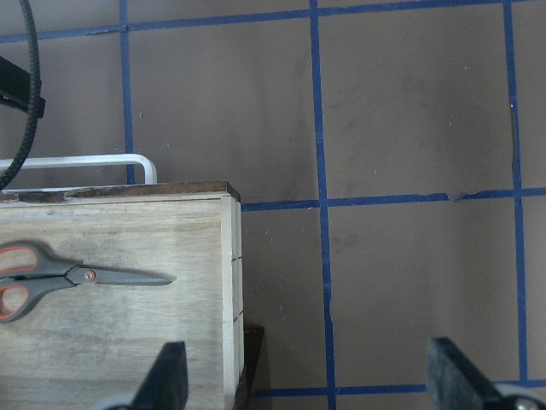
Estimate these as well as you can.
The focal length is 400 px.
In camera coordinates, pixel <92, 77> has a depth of 0.508 meters.
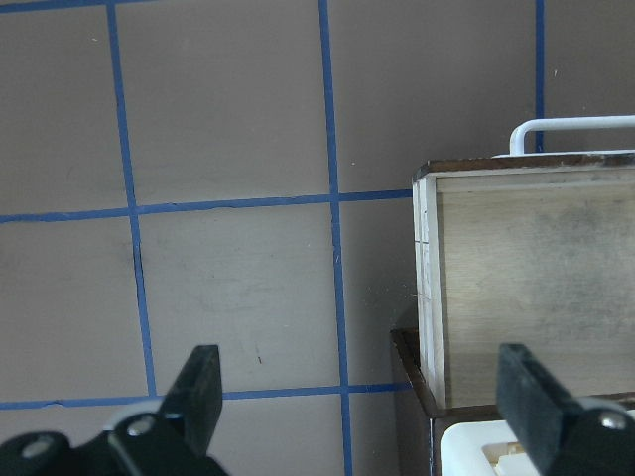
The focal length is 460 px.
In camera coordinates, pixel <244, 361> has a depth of 0.569 meters.
